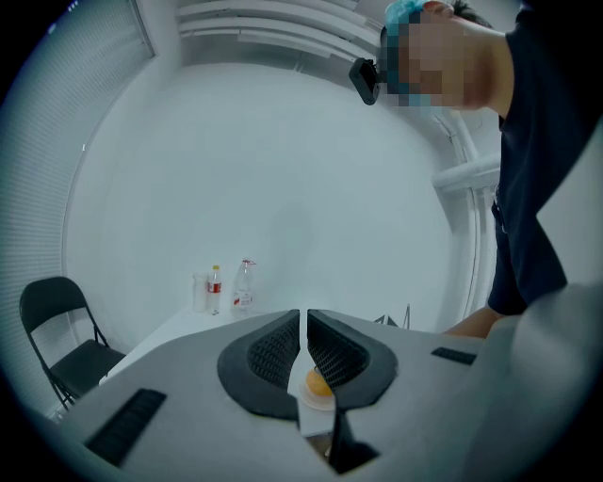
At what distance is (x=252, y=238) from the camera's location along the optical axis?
72.6 centimetres

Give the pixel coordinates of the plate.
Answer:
(315, 402)

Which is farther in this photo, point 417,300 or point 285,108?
point 417,300

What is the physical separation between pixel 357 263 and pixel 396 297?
0.53m

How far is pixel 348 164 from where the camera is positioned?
907 mm

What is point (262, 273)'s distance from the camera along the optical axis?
73.3 cm

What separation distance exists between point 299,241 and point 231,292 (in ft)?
1.50

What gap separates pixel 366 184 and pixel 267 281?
0.93 m

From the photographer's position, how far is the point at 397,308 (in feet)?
3.31

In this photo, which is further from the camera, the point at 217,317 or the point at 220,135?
the point at 220,135

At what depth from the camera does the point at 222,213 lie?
0.69 metres

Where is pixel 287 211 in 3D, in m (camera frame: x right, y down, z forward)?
(-0.081, -0.164, 0.784)

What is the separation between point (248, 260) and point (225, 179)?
46.6 centimetres

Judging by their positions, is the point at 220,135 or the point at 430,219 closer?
the point at 220,135

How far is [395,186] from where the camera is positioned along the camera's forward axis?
3.374 feet

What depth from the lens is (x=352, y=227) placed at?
894 mm

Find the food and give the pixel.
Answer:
(318, 383)

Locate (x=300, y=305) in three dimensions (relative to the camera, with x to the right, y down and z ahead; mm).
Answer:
(-13, 380, 786)

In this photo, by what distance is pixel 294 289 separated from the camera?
2.557 ft
